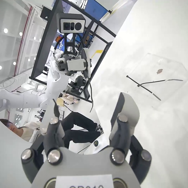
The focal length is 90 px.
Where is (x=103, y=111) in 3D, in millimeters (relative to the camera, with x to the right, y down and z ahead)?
(36, 66, 355)

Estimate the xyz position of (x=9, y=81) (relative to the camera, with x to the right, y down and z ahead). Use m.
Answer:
(-2.916, -0.429, 2.812)

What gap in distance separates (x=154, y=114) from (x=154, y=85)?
71 millimetres

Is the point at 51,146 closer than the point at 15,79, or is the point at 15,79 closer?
the point at 51,146

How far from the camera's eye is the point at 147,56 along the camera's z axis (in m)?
0.26

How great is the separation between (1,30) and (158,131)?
3760mm

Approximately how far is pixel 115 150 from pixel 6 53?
13.386 feet

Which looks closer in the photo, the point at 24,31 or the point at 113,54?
the point at 113,54

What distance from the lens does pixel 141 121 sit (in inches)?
8.32

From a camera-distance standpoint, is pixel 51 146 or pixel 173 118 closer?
pixel 51 146

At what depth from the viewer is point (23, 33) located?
277.3 cm

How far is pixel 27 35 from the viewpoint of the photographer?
271.1 centimetres

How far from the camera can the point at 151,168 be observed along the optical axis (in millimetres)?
162

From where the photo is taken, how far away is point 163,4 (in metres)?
0.25

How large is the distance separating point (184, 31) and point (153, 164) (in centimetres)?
29.6

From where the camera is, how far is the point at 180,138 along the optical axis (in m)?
0.14

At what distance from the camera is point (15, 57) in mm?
2995
